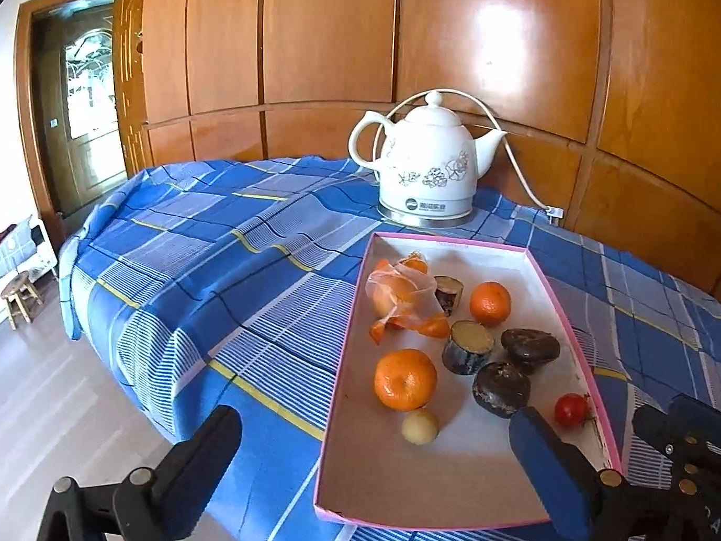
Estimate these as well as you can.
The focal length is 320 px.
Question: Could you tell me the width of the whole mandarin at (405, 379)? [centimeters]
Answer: Roughly 4.0 centimeters.

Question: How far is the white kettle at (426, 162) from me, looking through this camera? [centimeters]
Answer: Roughly 39.1 centimeters.

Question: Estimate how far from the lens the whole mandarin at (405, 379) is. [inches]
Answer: Roughly 7.7 inches.

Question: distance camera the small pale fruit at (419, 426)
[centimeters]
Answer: Roughly 18.3 centimeters.

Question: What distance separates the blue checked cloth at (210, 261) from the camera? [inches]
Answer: Roughly 13.4 inches.

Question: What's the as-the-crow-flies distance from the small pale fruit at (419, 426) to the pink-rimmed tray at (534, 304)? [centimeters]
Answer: Roughly 20.4 centimeters.

